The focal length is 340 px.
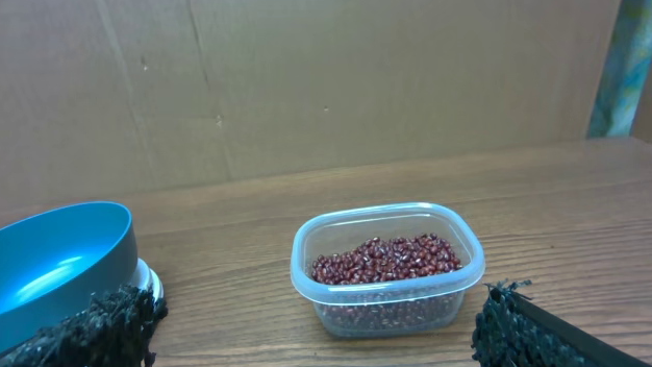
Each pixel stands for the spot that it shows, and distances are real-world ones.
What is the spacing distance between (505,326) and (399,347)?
0.222 meters

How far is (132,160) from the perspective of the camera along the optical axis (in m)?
0.624

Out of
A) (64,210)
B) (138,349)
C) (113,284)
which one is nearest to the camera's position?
(138,349)

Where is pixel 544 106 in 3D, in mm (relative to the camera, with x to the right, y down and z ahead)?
(391, -138, 607)

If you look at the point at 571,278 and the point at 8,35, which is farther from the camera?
the point at 8,35

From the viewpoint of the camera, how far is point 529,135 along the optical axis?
0.629 metres

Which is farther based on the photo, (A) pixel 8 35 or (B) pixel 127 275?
(A) pixel 8 35

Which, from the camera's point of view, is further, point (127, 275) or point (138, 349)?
point (127, 275)

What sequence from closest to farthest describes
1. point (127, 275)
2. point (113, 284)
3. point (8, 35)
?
point (113, 284)
point (127, 275)
point (8, 35)

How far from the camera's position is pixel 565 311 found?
0.294 metres

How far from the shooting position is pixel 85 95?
57.1 centimetres

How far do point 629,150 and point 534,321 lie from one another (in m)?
0.663

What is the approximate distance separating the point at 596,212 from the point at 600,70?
0.317 metres

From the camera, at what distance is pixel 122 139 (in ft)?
1.988

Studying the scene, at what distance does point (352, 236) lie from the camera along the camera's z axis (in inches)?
13.82

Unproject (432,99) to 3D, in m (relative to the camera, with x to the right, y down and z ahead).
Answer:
(0.188, -0.148, 0.596)

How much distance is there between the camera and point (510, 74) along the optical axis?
0.581 m

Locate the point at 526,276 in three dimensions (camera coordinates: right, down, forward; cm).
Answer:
(19.8, 9.2, 33.5)

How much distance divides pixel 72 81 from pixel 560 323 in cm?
71.4

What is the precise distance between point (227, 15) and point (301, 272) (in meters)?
0.443

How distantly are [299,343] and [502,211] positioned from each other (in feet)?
1.020

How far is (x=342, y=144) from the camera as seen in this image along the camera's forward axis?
0.625 metres

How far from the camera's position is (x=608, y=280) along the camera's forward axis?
0.318 m
